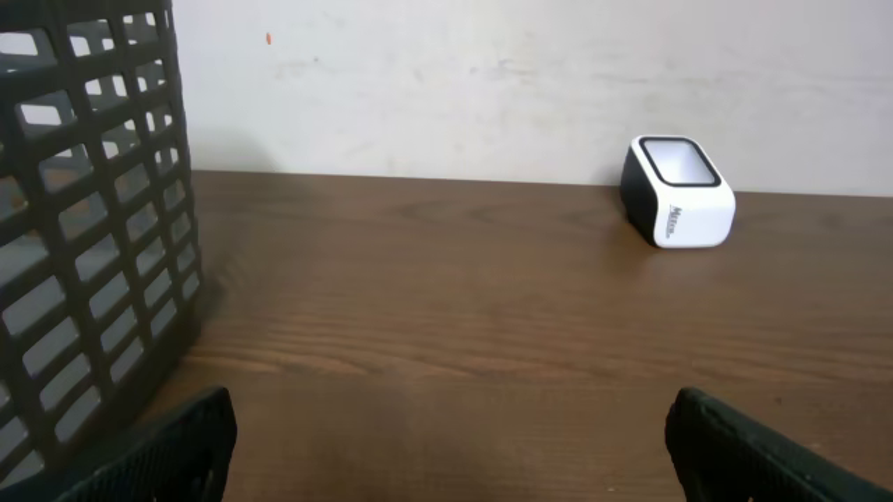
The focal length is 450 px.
(1) How much farther forward along the approach axis is the grey slatted basket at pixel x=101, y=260 than the fingertips?
A) 0.311 meters
B) 0.195 meters
C) 0.122 meters
Solution: C
(2) To center the gripper on the grey slatted basket, go left or right?
A) left
B) right
Solution: A
